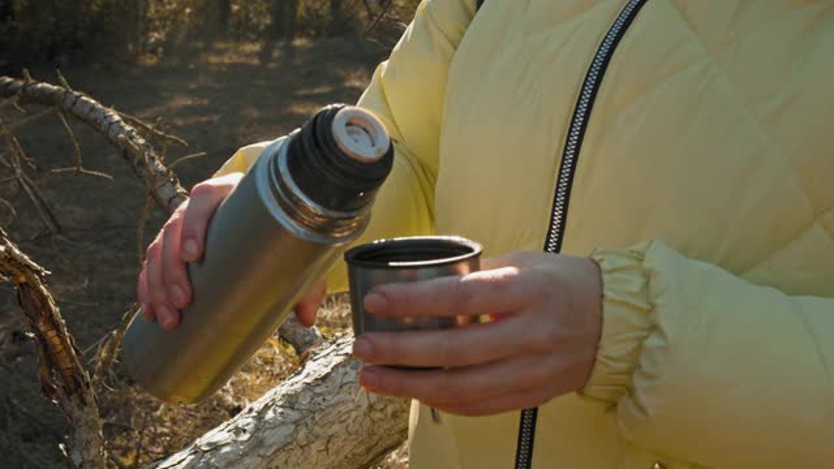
<question>quick q: the thermos lid near (340, 156) under 0.58 m from the cam?</question>
<answer>Nope</answer>
<question>quick q: point (626, 309) under 1.8 m from the cam?</question>
<answer>Yep</answer>
<question>quick q: point (755, 254) under 0.4 m from the cam?</question>
<answer>Nope</answer>
<question>quick q: the stainless steel thermos near (266, 252) under 2 m from the cam?</question>
<answer>Yep</answer>
<question>quick q: the metal cup near (407, 270) under 0.3 m from the cam?</question>
<answer>Nope</answer>
